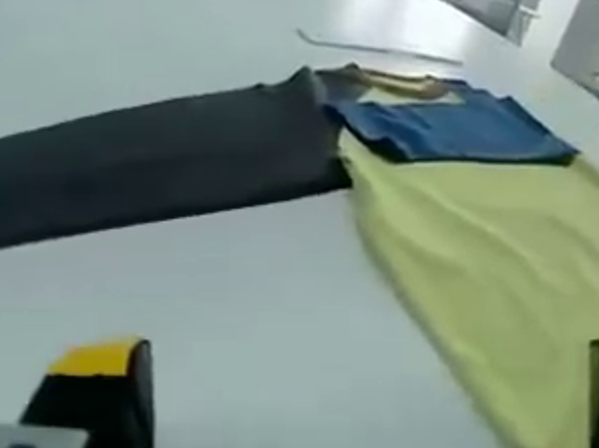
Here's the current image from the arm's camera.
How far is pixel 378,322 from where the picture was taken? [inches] approximately 8.2 in
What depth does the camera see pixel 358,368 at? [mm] approximately 186 mm
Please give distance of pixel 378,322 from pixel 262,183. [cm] approximately 11.4 cm
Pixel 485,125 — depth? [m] approximately 0.426 m
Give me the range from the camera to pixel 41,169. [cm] approximately 22.7 cm
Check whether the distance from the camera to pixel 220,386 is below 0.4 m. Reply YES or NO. YES
